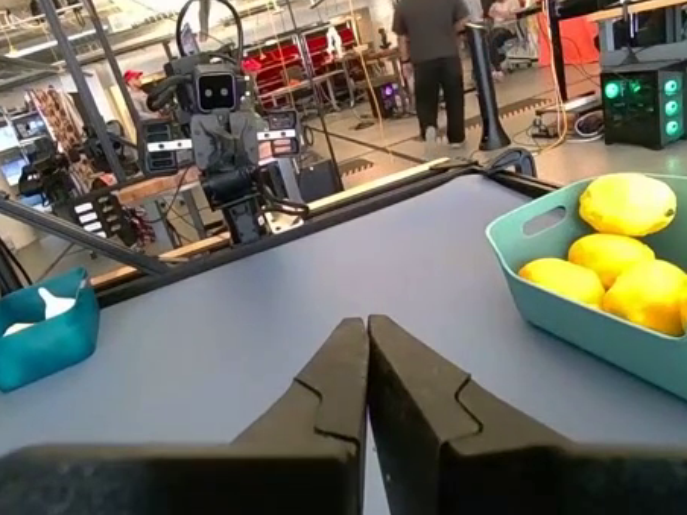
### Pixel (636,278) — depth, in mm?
I'd say 336 mm.

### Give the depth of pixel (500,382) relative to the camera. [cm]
The camera is 35.3 cm from pixel (500,382).

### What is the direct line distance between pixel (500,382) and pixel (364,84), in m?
It's about 5.544 m.

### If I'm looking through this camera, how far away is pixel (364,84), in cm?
Roughly 551.4 cm from the viewpoint.

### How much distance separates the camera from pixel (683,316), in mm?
Approximately 309 mm.

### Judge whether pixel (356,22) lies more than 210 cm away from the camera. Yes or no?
yes

